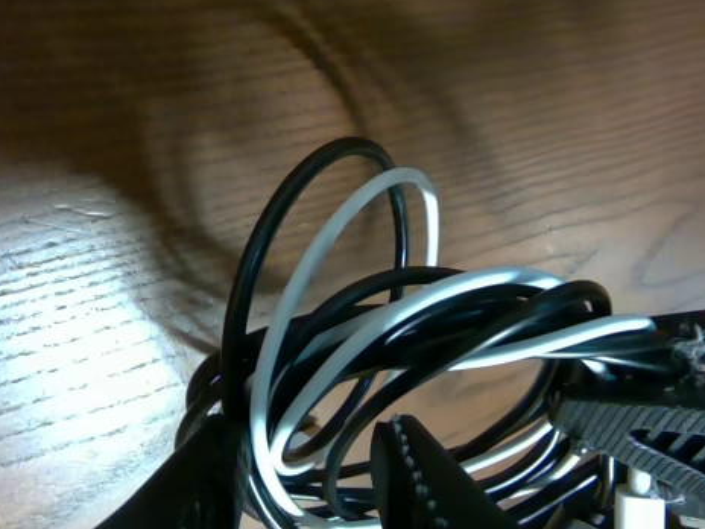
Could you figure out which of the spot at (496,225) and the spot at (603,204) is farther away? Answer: spot at (603,204)
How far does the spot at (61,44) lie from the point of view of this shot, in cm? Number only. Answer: 10.7
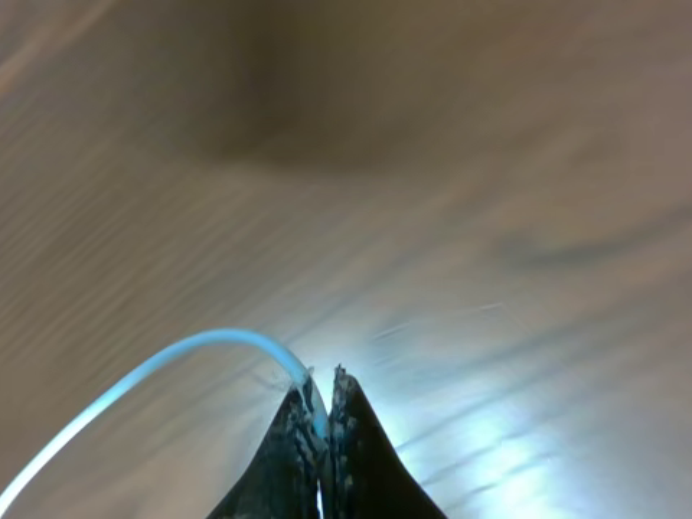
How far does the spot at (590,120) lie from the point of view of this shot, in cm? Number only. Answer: 20.1
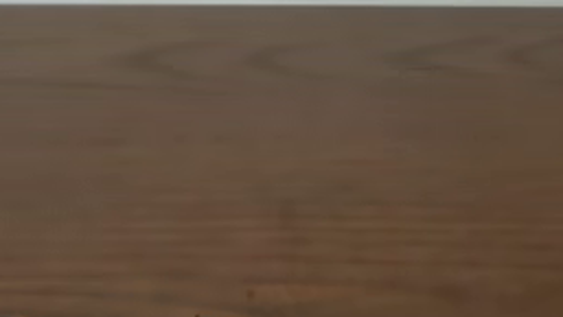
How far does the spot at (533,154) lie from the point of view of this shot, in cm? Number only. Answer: 43.0
